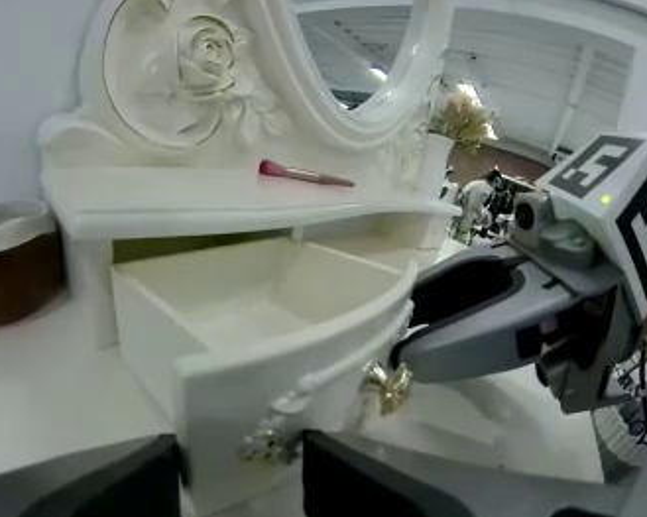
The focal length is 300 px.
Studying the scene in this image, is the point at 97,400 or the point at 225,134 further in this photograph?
the point at 225,134

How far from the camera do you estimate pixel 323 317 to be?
0.720ft

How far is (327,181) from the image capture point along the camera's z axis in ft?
1.124

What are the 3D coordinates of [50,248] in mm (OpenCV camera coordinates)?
(-172, -12, 139)

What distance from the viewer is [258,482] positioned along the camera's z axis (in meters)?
0.102

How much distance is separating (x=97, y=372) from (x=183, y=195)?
4.44 inches

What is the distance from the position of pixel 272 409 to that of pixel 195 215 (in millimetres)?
92

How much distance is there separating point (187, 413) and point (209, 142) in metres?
0.254

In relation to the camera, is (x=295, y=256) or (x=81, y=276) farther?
(x=295, y=256)

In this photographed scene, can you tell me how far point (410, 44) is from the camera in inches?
21.93

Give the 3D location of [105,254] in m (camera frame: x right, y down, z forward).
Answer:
(-0.107, -0.005, 0.121)

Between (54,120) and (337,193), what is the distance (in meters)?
0.250

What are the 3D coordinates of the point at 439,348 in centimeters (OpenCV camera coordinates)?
(6.0, 4.4, 14.8)

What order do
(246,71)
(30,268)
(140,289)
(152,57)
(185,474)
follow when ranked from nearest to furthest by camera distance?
(185,474)
(140,289)
(30,268)
(152,57)
(246,71)

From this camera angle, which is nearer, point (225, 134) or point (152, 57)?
point (152, 57)

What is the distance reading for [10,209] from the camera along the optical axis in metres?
0.145

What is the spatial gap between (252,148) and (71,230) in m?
0.239

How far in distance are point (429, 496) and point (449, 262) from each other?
0.612 feet

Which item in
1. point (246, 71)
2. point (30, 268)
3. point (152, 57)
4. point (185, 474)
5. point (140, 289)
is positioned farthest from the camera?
point (246, 71)

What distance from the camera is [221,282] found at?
0.631 feet

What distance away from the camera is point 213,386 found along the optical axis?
6.9 centimetres

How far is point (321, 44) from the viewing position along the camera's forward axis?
4.175 meters

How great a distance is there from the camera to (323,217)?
219 millimetres
